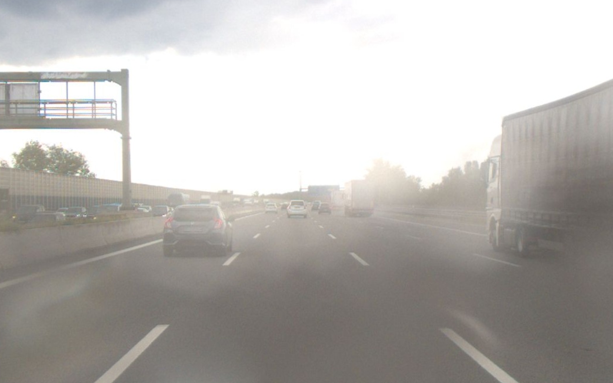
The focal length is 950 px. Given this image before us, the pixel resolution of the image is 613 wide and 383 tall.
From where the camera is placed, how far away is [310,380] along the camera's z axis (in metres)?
8.13

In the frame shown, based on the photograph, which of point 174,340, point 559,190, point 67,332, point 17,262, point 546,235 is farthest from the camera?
point 546,235

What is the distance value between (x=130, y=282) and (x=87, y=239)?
41.3 feet

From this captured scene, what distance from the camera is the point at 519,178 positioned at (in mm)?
27476

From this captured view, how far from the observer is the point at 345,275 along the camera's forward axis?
19.9 metres

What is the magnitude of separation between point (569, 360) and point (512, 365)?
68 centimetres

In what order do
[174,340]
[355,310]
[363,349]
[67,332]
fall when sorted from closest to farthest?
[363,349], [174,340], [67,332], [355,310]

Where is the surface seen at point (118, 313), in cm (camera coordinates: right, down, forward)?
(-260, 161, 1318)

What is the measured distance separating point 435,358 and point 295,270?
12.0m

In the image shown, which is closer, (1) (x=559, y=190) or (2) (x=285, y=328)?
(2) (x=285, y=328)

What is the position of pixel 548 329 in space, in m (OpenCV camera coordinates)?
(2.96, 1.61, 11.58)

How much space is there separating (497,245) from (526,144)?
16.0ft

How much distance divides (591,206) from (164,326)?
12266mm

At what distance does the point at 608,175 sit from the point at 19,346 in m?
13.7

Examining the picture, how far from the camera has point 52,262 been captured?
2390 cm

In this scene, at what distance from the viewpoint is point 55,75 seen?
5139 cm

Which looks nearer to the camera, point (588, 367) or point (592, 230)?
point (588, 367)

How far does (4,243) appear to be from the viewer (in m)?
21.6

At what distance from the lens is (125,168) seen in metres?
51.3

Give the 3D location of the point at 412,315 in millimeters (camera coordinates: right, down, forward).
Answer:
(1442, 1612, 12962)

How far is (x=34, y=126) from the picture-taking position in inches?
1990

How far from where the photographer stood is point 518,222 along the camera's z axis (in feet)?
95.8

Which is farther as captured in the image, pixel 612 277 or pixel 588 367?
pixel 612 277
